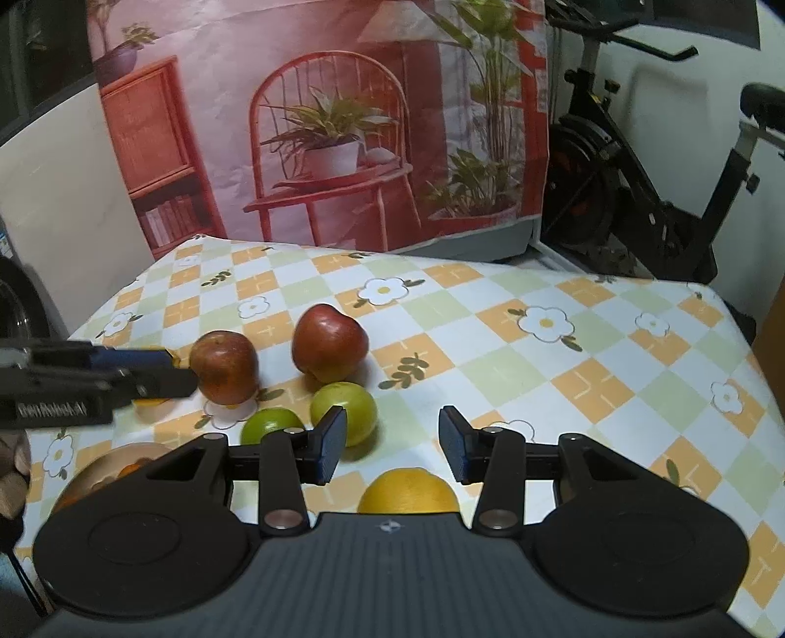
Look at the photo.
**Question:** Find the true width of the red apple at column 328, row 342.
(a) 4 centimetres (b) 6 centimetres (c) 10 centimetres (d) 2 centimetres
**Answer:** b

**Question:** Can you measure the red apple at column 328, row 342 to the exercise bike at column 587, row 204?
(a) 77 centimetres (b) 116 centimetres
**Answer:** b

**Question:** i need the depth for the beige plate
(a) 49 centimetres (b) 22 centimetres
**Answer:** b

